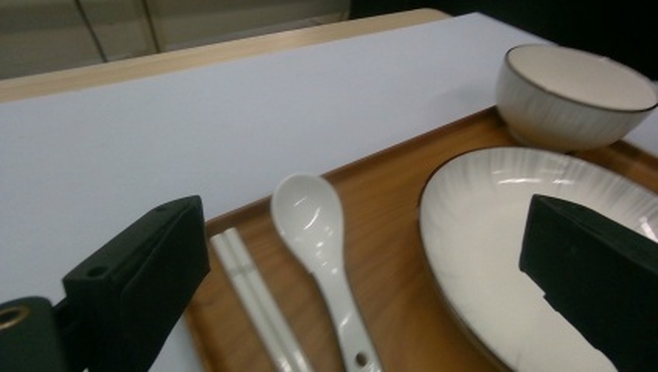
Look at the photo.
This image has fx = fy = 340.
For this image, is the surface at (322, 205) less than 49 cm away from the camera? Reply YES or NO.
YES
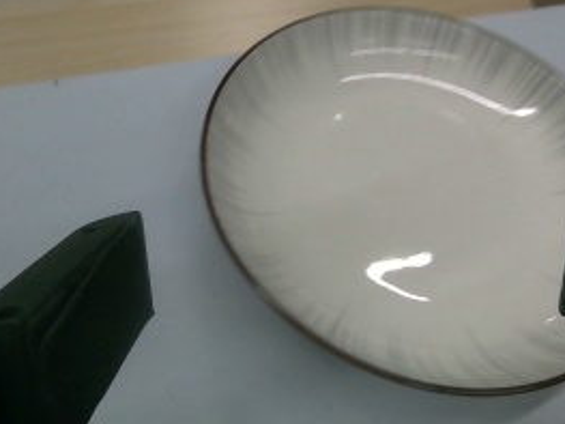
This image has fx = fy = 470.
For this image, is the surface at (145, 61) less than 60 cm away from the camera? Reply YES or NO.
YES
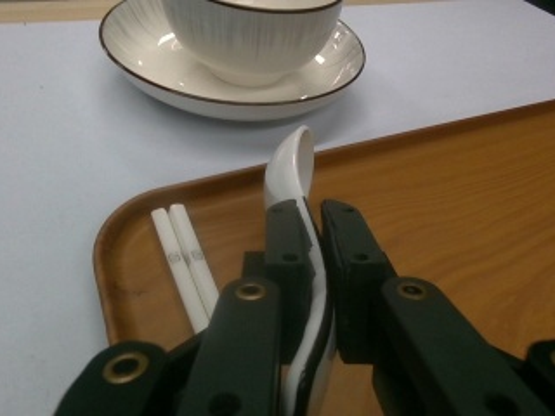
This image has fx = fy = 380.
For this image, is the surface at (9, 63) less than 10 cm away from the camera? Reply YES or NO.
NO
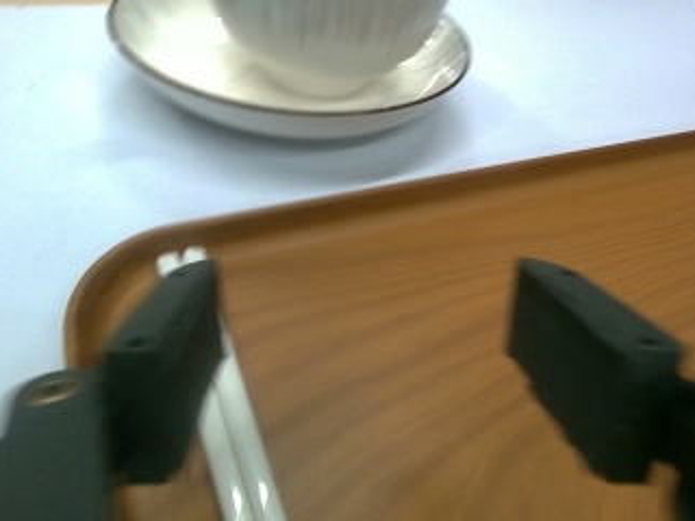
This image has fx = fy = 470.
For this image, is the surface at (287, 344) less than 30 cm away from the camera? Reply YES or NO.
YES
